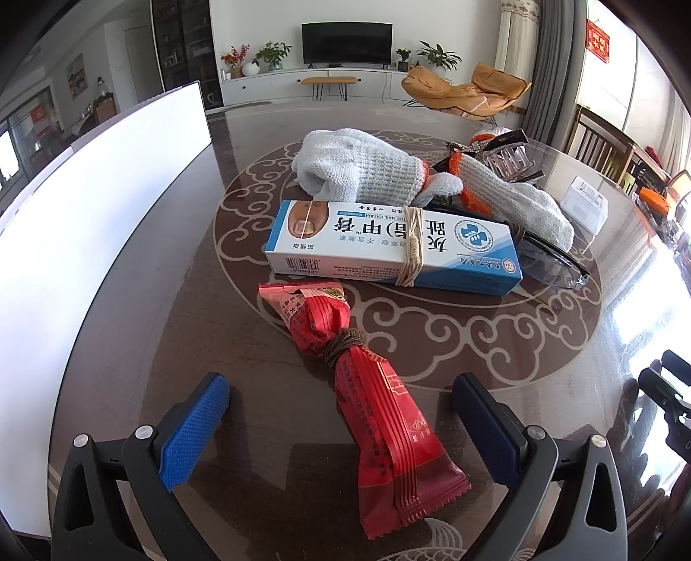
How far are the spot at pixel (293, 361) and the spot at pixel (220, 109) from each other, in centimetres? Approximately 305.7 centimetres.
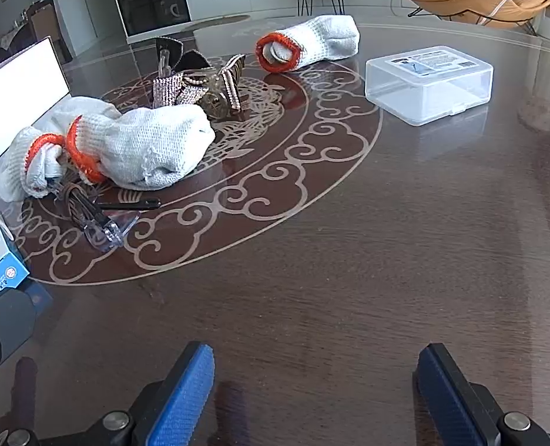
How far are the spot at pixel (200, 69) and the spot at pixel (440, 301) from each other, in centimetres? Approximately 20.9 centimetres.
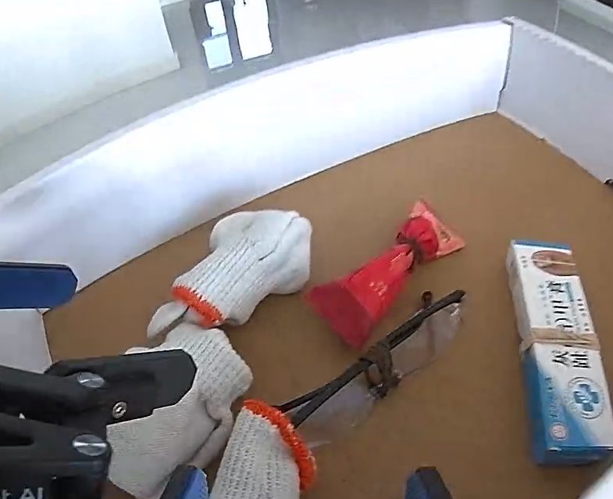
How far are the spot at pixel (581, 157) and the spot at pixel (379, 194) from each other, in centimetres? Approximately 18.2 centimetres.
